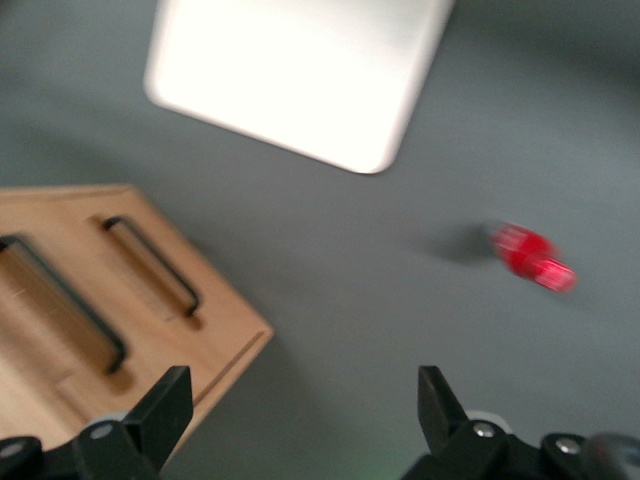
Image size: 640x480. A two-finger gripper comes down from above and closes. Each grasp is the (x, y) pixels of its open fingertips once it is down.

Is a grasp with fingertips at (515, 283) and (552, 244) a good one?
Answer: Yes

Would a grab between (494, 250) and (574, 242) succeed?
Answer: No

